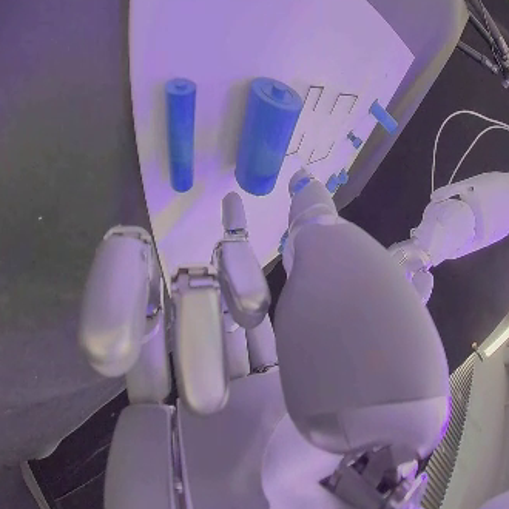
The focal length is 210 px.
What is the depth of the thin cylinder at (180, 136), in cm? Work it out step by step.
True size ≈ 4.9 cm
Opposite edges: (180, 79), (180, 192)
Size in the image = 192 - 79 = 113 px
Distance from the camera = focal length · true size / size in the image = 210 · 4.9 / 113 = 9.1 cm
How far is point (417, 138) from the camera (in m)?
0.628
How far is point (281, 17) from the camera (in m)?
0.088
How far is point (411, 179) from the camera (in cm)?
70.0
